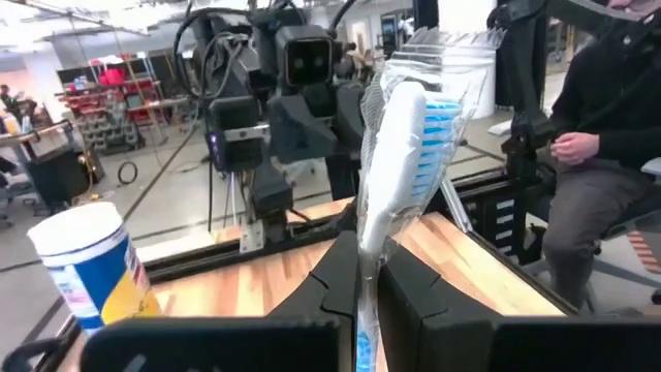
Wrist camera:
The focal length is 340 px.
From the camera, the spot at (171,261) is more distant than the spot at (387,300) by 624 mm.
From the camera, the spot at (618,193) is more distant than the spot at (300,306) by 959 mm.
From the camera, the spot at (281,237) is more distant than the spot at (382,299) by 620 mm.
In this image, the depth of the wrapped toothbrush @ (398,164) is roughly 78 mm.
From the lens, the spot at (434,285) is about 70 mm away.
